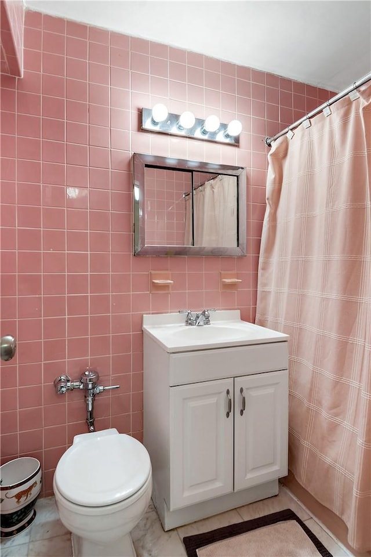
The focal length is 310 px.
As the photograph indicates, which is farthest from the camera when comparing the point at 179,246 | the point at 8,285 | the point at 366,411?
the point at 179,246

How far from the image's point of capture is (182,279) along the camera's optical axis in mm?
1815

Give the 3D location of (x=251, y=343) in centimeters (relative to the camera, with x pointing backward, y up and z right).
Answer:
(-144, -30, 31)

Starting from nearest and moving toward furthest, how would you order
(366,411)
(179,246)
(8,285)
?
1. (366,411)
2. (8,285)
3. (179,246)

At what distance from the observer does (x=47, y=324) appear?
5.10 feet

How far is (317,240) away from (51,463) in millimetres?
1763

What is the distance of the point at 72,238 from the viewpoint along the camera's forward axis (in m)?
1.59

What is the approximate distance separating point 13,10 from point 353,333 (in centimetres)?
198

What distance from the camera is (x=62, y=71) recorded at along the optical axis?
61.8 inches

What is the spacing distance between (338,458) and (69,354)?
1.36 metres

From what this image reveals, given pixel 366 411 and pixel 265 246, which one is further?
pixel 265 246

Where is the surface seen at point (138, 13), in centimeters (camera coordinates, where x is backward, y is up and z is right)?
(-157, 135, -24)

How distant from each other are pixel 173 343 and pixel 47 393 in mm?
728

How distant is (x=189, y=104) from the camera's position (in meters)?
1.83

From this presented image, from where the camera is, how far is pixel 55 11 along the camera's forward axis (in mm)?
1541

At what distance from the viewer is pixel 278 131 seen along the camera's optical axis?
204 cm

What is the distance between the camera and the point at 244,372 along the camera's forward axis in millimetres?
1435

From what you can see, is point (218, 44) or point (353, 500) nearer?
point (353, 500)

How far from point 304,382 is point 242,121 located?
1592 millimetres

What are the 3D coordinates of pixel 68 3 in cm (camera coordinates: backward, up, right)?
(-150, 134, -57)

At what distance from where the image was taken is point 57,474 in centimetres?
114

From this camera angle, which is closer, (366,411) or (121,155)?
(366,411)

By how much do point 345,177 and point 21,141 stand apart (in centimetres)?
154
